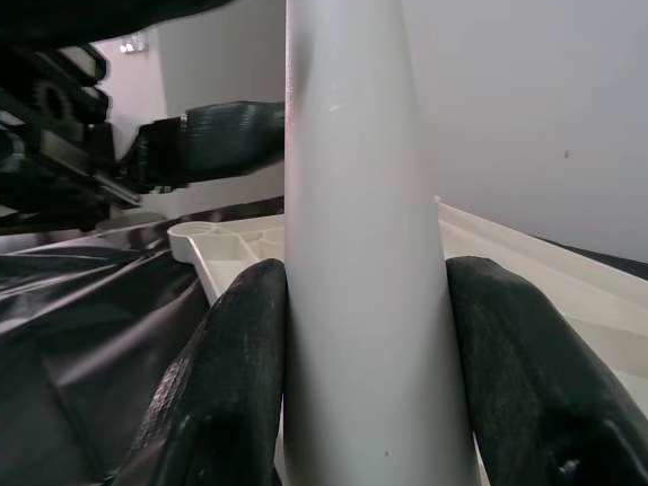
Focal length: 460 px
Which is farther from the spot the photo was taken from, the spot at pixel column 378, row 430 or the spot at pixel column 317, row 71? the spot at pixel column 317, row 71
What is the depth value of the spot at pixel column 525, row 418? approx. 5.8 centimetres
Need the farther of the spot at pixel column 351, row 297 and the spot at pixel column 1, row 310 from the camera. the spot at pixel column 1, row 310
Which one is deeper in the image, the spot at pixel column 474, row 405 or the spot at pixel column 180, row 173? the spot at pixel column 180, row 173
